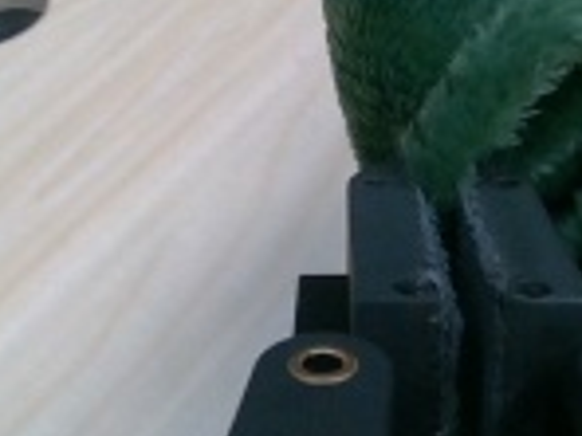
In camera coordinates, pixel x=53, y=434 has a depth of 23.2 centimetres.
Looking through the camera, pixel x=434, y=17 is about 10.0 centimetres away.
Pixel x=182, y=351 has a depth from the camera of 24.5 centimetres.
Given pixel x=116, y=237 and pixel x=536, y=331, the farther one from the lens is pixel x=116, y=237.
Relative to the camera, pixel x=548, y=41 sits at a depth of 9.0 centimetres.
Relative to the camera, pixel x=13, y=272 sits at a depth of 26.7 centimetres.
